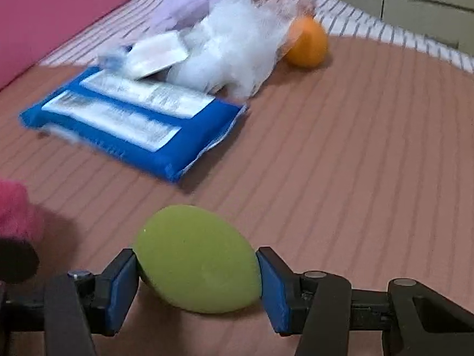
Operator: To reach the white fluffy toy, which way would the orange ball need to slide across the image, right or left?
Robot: Left.
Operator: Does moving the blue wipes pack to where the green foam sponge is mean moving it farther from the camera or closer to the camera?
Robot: Closer.
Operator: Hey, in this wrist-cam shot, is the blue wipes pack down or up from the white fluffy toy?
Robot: Down.
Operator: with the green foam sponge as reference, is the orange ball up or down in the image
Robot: Up.
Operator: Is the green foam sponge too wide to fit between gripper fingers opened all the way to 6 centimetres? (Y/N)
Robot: N.
